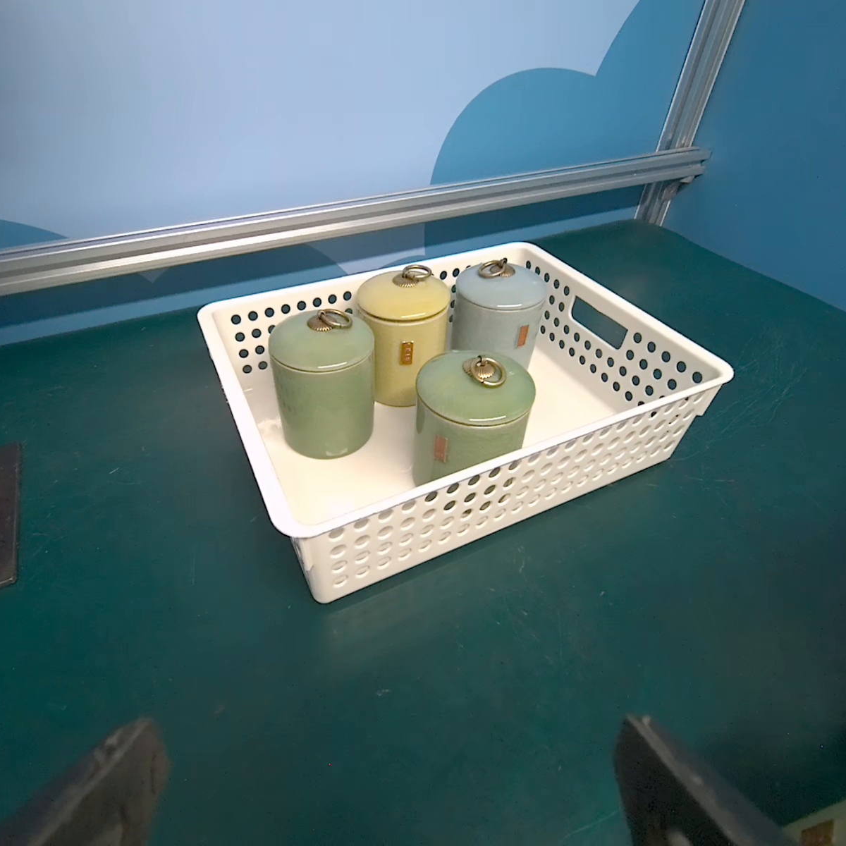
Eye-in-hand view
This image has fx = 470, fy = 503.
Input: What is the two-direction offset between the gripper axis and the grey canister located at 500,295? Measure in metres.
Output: right 0.092 m, up 0.024 m
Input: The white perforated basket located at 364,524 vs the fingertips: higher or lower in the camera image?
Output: higher
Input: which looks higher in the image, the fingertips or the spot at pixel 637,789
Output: the fingertips
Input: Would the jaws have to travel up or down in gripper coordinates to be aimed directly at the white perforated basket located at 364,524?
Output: down
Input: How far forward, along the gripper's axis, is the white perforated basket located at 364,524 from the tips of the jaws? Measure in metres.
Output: approx. 0.150 m
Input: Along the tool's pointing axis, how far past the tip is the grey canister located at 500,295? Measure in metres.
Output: approx. 0.350 m
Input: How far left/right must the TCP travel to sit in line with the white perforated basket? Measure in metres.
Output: left 0.014 m
